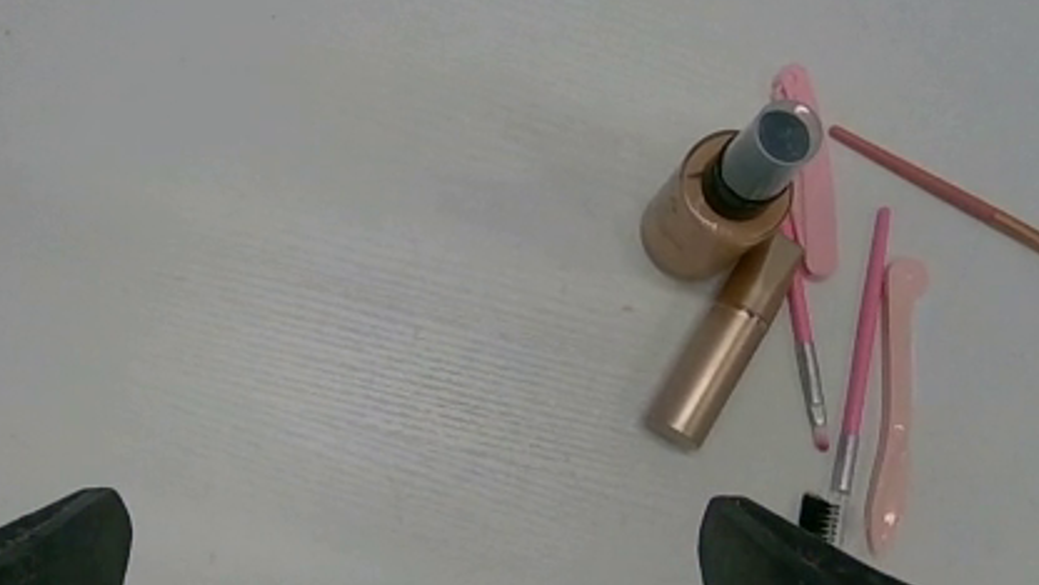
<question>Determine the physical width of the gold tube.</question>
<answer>I'd put it at 2.1 cm.</answer>
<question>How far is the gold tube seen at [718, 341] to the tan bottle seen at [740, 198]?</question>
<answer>Around 6.0 cm.</answer>
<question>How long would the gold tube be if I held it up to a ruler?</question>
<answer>Somewhere around 8.1 cm.</answer>
